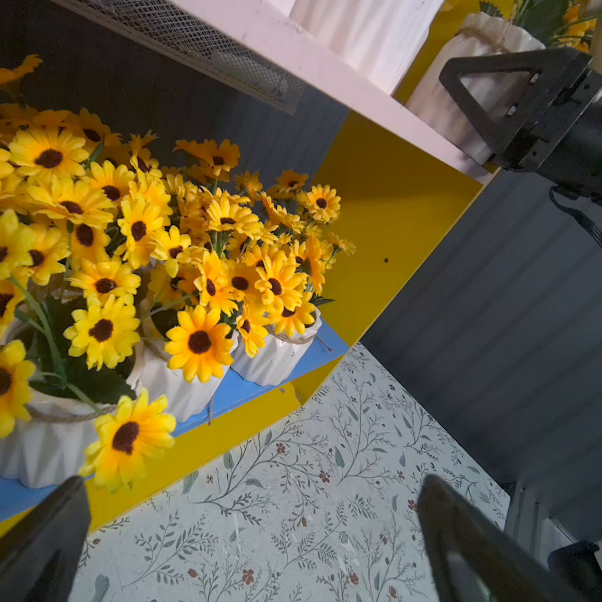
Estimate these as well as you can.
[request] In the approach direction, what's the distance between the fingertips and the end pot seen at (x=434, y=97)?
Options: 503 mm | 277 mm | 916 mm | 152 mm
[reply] 277 mm
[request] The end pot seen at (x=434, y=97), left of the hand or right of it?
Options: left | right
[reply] right
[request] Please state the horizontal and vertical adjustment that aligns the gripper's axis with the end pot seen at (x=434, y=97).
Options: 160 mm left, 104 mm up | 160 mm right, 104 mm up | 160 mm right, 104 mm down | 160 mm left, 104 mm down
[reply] 160 mm right, 104 mm up
